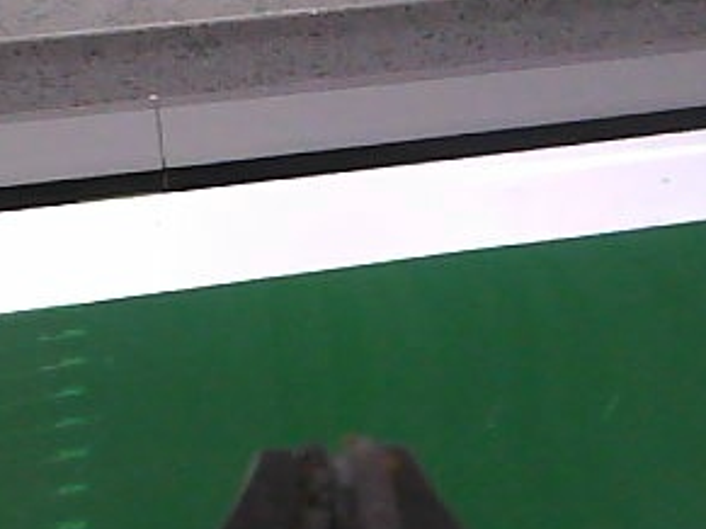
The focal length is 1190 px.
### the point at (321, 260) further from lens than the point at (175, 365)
Yes.

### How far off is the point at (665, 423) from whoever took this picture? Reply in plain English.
About 384mm from the camera.

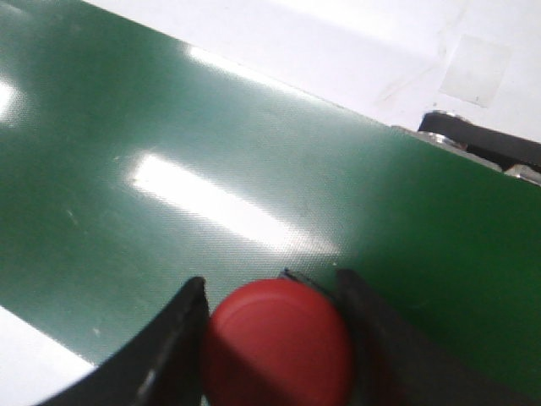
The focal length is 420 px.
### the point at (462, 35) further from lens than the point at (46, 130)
Yes.

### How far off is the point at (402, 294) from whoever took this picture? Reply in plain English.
About 167mm from the camera.

